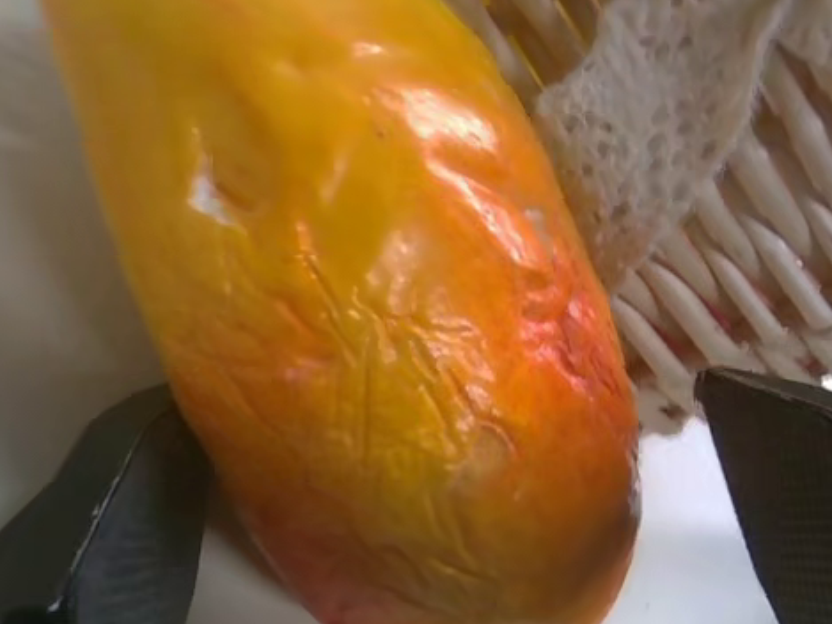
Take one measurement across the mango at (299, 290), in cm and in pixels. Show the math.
True size ≈ 4.6 cm
Opposite edges: (158, 348), (555, 186)
Apparent size = √((555 - 158)² + (348 - 186)²) = 429 px
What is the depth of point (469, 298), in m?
0.066
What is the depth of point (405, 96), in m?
0.067
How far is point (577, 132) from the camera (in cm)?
9.1
